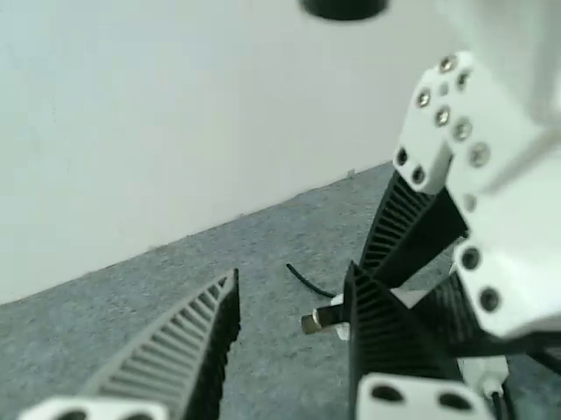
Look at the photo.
less depth (the spot at 422,66 vs the spot at 351,327): the spot at 351,327
the spot at 257,336 vs the spot at 325,249 closest: the spot at 257,336
nearest to cam (the spot at 391,157|the spot at 206,387): the spot at 206,387
